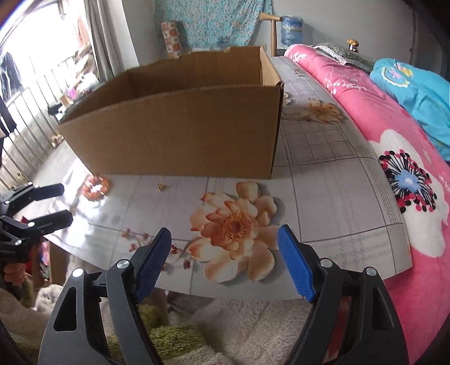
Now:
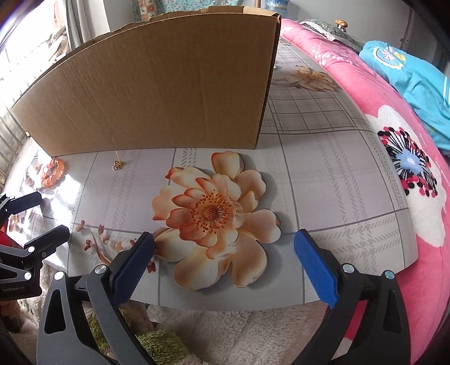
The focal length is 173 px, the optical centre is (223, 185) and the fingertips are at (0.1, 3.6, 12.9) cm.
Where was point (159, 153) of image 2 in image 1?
[195, 181]
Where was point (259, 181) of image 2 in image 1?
[271, 204]
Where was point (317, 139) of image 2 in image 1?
[321, 168]
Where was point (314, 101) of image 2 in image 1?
[321, 134]
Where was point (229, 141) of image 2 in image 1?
[250, 173]
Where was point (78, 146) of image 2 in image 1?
[122, 169]
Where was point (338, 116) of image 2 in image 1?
[341, 147]
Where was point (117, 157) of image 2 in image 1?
[160, 182]
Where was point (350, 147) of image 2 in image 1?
[349, 174]
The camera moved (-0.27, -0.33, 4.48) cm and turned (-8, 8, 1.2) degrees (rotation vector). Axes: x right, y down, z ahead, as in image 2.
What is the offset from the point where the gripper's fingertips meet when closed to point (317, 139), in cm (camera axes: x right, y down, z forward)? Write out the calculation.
Same point in image 1: (321, 168)
Lens distortion: large, but it mostly cancels out here
Corrected for the turn = (321, 168) rotated by (8, -8, -1.2) degrees = (292, 143)
Shift in x = 292 − 317 = -25 px
Pixels from centre = 292 − 223 = 69 px
Depth = (focal length × move right − pixels from centre × move ahead) ÷ shift = (173 × (-0.27) − 69 × 4.48) ÷ (-25) = (-46.71 − 309.12) ÷ (-25) = -355.83 ÷ (-25) = 14.2 cm
Right of the camera ≈ 8.9 cm
Down from the camera ≈ -4.3 cm
From the fingertips = (right, down, depth) − fingertips = (8.9, -4.3, 14.2) − (0.1, 3.6, 12.9) = (8.8, -7.9, 1.3) cm
Is that point where the fingertips would close? no
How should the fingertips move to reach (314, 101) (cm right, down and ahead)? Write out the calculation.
Same point in image 1: (321, 134)
Lens distortion: large, but it mostly cancels out here
Corrected for the turn = (321, 134) rotated by (8, -8, -1.2) degrees = (294, 109)
Shift in x = 294 − 314 = -20 px
Pixels from centre = 294 − 223 = 71 px
Depth = (focal length × move right − pixels from centre × move ahead) ÷ shift = (173 × (-0.27) − 71 × 4.48) ÷ (-20) = (-46.71 − 318.08) ÷ (-20) = -364.79 ÷ (-20) = 18.2 cm
Right of the camera ≈ 11.8 cm
Down from the camera ≈ -10.9 cm
From the fingertips = (right, down, depth) − fingertips = (11.8, -10.9, 18.2) − (0.1, 3.6, 12.9) = (11.7, -14.5, 5.3) cm
Is that point where the fingertips would close? no
